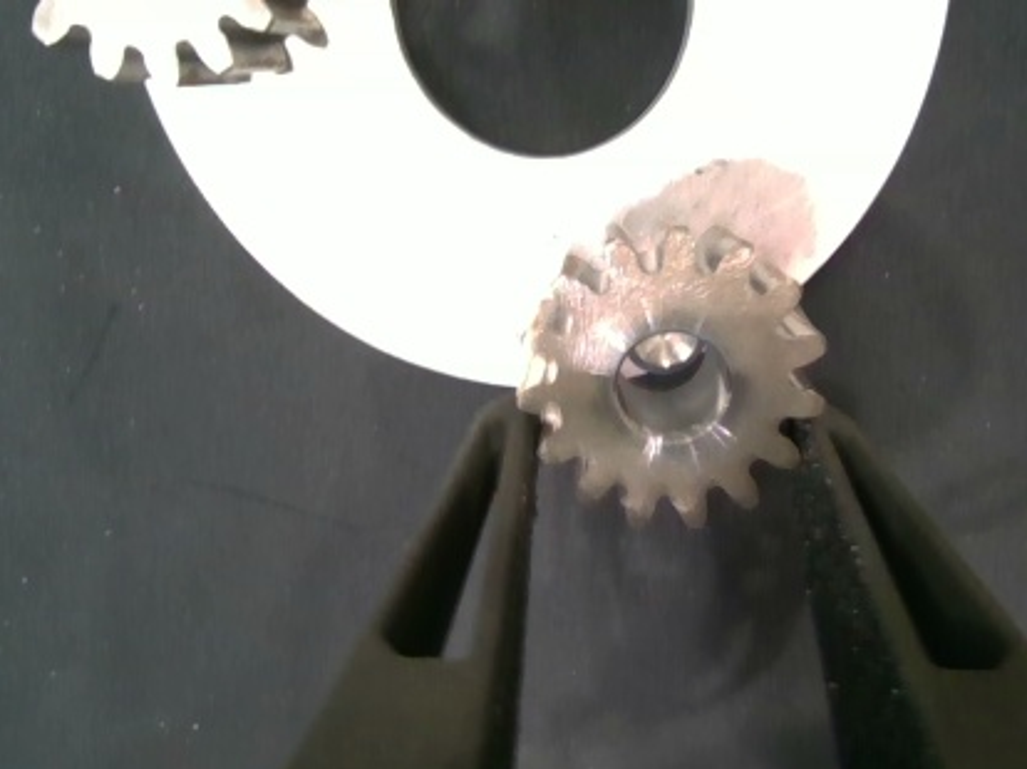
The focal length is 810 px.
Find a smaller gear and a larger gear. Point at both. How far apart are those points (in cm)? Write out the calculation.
Smaller gear: pixel (204, 40), depth ~ 11.1 cm
Larger gear: pixel (700, 306), depth ~ 10.9 cm
Difference across the image ~ 7.8 cm
Depth difference = 11.1 - 10.9 = 0.2 cm
Straight-line distance = sqrt(difference across the image**2 + depth difference**2) = sqrt(7.8**2 + 0.2**2) = 7.8 cm
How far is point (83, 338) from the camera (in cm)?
16.3
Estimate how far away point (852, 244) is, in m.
0.163
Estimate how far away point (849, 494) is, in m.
0.100
